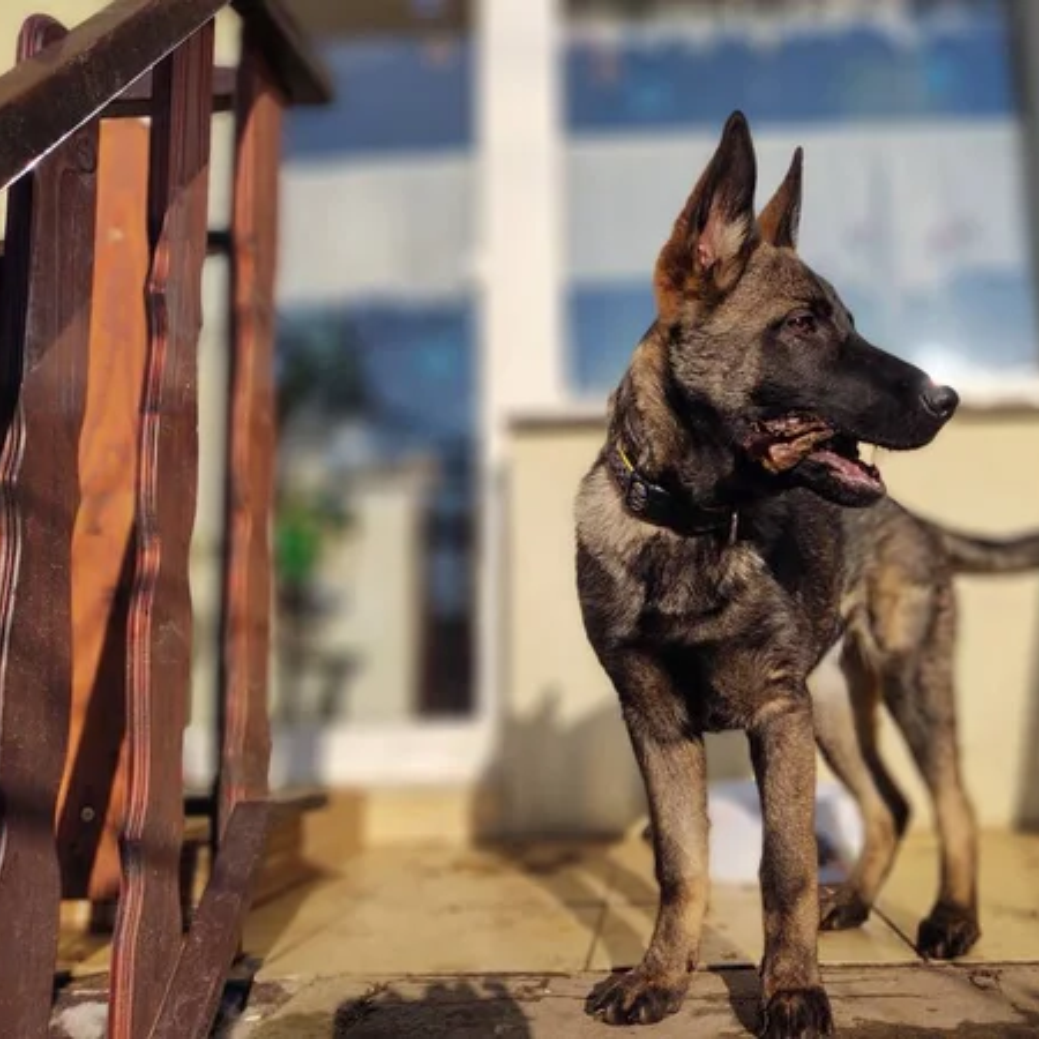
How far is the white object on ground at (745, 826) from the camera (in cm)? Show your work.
Edge pixels: (709, 831), (862, 831)
Actual span ≈ 15.8 cm
Span in pixels = 862 - 709 = 153 px
Focal length ≈ 1070 px
Depth = focal length * actual span / span in pixels = 1070 * 15.8 / 153 = 110.5 cm
